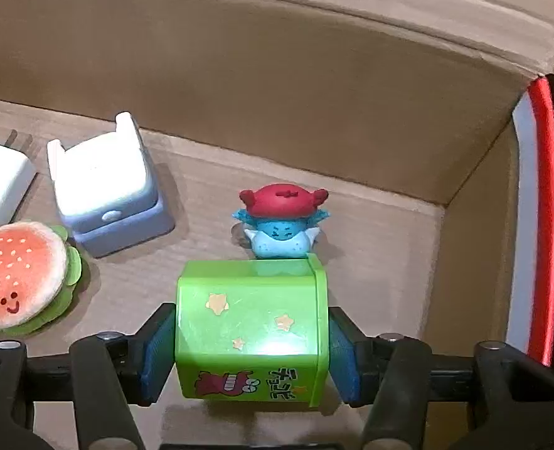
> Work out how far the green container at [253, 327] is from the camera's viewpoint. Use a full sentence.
From where the picture was taken, the green container at [253, 327] is about 13.6cm away.
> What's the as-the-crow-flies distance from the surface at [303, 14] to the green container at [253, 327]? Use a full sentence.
Measured point to point, the surface at [303, 14] and the green container at [253, 327] are 10.5cm apart.
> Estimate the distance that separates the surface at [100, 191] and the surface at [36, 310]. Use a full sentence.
The estimated distance from the surface at [36, 310] to the surface at [100, 191] is 6.1cm.
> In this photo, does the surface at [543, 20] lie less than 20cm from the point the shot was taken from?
yes
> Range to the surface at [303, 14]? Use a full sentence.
Seen from the camera, the surface at [303, 14] lies at a depth of 15.1cm.
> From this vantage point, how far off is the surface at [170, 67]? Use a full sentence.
Seen from the camera, the surface at [170, 67] lies at a depth of 19.7cm.
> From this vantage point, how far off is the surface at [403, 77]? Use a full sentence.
From the lens, the surface at [403, 77] is about 16.4cm away.
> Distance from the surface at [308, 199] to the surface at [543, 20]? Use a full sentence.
From the surface at [543, 20] to the surface at [308, 199] it is 11.0cm.
